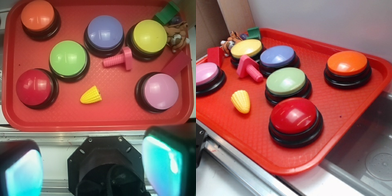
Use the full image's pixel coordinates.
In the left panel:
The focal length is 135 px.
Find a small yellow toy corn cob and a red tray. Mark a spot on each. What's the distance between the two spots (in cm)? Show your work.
Small yellow toy corn cob: pixel (91, 96), depth ≈ 26.8 cm
Red tray: pixel (92, 118), depth ≈ 28.8 cm
Gap in the image plane ≈ 4.7 cm
Depth gap = 28.8 − 26.8 = 2.0 cm
Distance = √(gap in the image plane² + depth gap²) = √(4.7² + 2.0²) = 5.1 cm
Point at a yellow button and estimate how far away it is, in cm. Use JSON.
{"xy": [149, 36], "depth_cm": 26.3}
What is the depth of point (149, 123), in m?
0.284
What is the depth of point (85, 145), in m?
0.269
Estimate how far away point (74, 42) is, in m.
0.260
